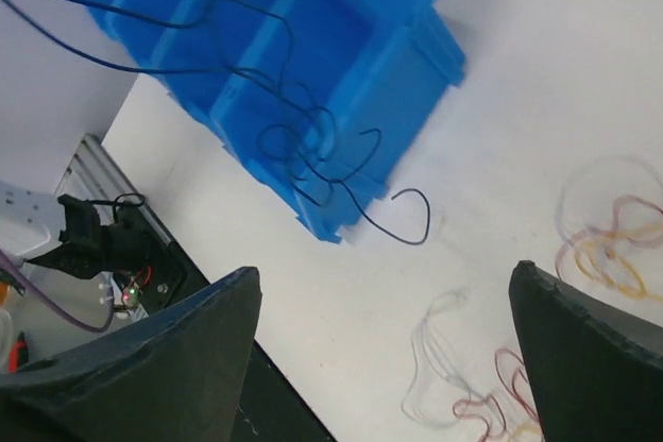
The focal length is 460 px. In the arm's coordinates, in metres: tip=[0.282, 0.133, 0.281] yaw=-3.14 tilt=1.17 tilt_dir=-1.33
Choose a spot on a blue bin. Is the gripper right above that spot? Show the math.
Blue bin: at (392, 58)
Going straight down, the gripper lands at: (545, 306)
Error right in the picture ≈ -0.082 m
Error up in the picture ≈ 0.192 m
Picture right, in the arm's axes = (cos(yaw), sin(yaw)) = (cos(-3.14), sin(-3.14)) = (-1.000, -0.002)
Picture up, in the arm's axes = (-sin(yaw), cos(yaw)) = (0.002, -1.000)
Move = error right · picture right + error up · picture up = -0.082 · (-1.000, -0.002) + 0.192 · (0.002, -1.000) = (0.082, -0.192) m
Target = tip + move = (0.282, 0.133) + (0.082, -0.192) = (0.364, -0.059) m
Length of the move = √(0.082² + (-0.192)²) = 0.209 m
Lined up (within 0.02 m)? 0.209 ≥ 0.02, so no
